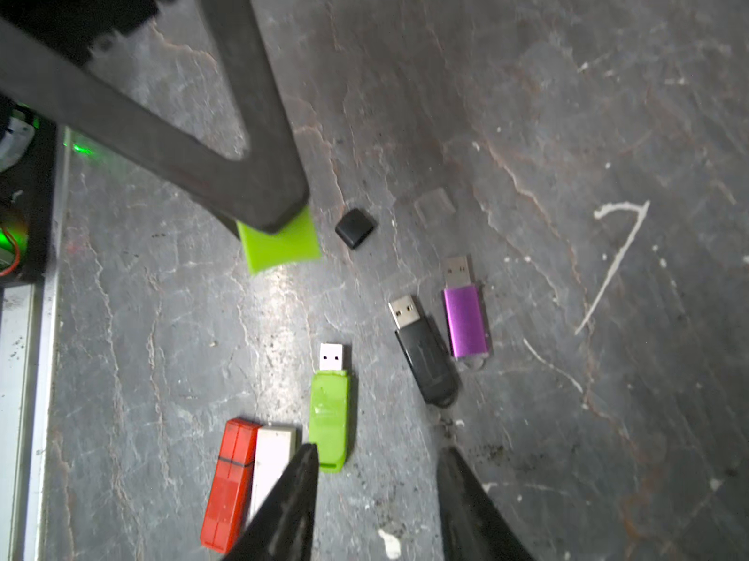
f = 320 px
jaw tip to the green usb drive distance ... 6.6 cm
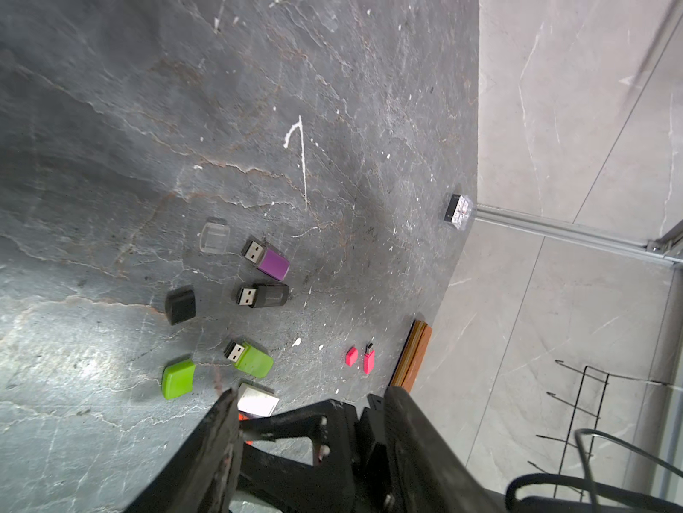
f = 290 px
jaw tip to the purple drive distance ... 12.9 cm
